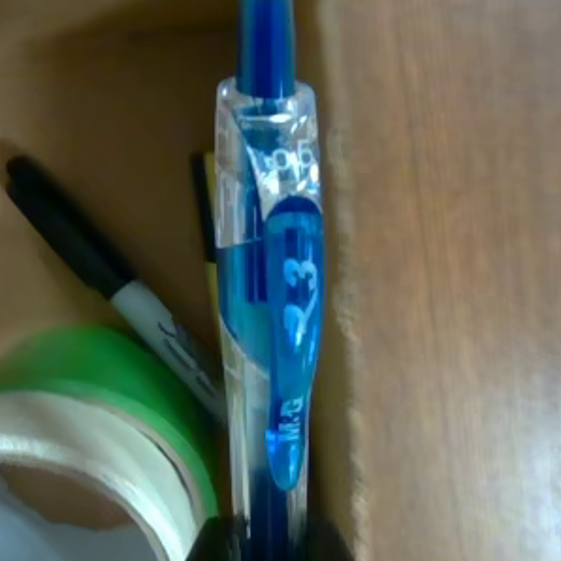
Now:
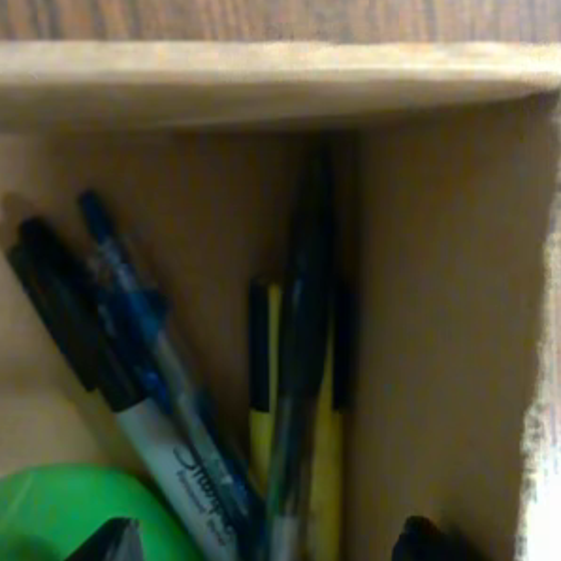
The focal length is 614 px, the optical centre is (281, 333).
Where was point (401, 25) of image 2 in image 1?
out of view
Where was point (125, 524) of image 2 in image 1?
on the gripper
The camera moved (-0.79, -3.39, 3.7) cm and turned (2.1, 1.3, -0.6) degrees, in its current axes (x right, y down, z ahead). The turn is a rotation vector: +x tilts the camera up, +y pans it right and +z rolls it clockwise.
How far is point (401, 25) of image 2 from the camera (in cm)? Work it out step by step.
Match in image 1: out of view, so can't triangulate
Estimated depth ≈ 14.6 cm
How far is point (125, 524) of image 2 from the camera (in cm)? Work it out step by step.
Match in image 1: it moves with the camera, so can't triangulate
Estimated depth ≈ 8.8 cm
